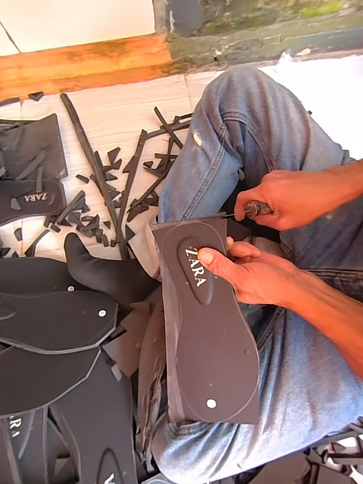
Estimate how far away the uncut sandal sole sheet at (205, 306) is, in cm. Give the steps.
Endpoints: (199, 219), (217, 422)
Real span ≈ 24.5 cm
Span in pixels = √((217 - 199)² + (422 - 219)²) = 204 px
Focal length ≈ 240 px
Distance from the camera = focal length · real span / span in pixels = 240 · 24.5 / 204 = 28.8 cm
